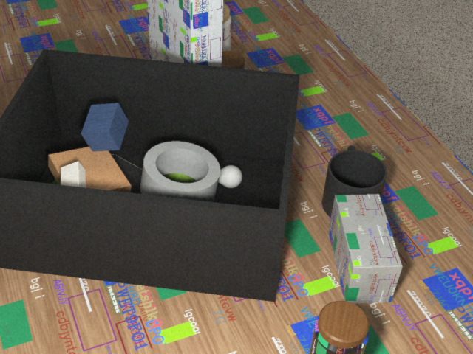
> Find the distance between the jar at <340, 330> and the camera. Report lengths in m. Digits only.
0.741
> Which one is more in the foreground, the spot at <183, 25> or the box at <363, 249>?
box at <363, 249>
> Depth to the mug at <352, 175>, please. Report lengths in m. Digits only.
1.068
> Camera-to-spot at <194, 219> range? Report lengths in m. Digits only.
0.822
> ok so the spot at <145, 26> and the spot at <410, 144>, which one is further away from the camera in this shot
spot at <145, 26>
